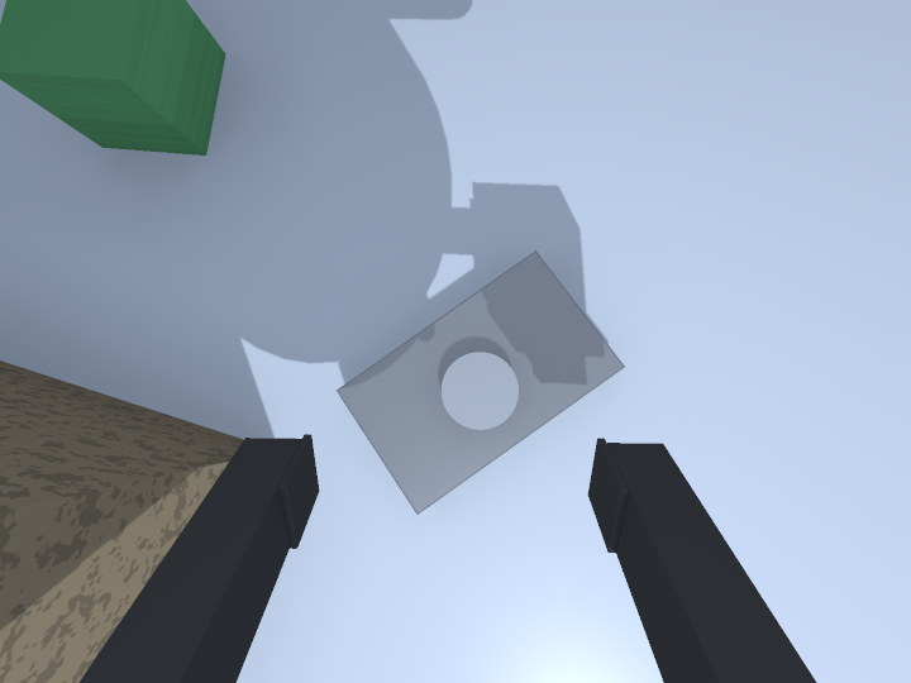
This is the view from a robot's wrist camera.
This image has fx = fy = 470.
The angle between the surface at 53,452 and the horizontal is 90 degrees.
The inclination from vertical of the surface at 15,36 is 90 degrees.
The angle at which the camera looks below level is 82 degrees.
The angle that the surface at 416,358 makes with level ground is 0 degrees.
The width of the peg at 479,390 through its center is 2 centimetres.
